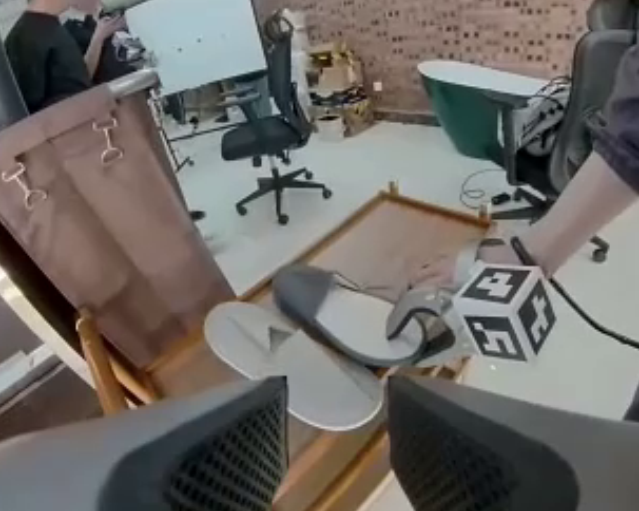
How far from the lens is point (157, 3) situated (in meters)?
2.101

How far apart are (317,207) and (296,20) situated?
250.5 cm

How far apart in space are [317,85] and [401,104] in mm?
901

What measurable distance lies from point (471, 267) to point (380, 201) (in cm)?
44.6

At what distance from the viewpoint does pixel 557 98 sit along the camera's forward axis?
3.051 ft

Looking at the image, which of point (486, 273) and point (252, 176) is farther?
point (252, 176)

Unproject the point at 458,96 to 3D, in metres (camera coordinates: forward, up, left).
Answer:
(1.897, 1.083, -0.946)

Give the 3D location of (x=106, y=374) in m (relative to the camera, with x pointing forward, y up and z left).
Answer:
(0.344, -0.148, 0.258)

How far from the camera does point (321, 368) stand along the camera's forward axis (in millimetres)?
408

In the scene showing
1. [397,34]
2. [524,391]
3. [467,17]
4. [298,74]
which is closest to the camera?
[524,391]

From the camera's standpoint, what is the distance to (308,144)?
299.6 centimetres

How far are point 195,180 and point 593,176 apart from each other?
9.824 ft

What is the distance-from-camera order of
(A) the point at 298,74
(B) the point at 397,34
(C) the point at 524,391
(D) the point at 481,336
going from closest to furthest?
(D) the point at 481,336 → (C) the point at 524,391 → (B) the point at 397,34 → (A) the point at 298,74

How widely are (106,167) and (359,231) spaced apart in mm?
477

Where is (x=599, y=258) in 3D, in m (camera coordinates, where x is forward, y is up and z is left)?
(1.176, -0.039, -1.294)

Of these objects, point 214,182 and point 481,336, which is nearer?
point 481,336

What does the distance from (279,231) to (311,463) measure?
5.473ft

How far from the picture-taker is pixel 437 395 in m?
0.080

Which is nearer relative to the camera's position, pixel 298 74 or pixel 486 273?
pixel 486 273

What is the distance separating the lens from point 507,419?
6.2cm

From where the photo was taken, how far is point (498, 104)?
108.2cm

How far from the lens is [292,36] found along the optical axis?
168.8 centimetres

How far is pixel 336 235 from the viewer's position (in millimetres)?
670
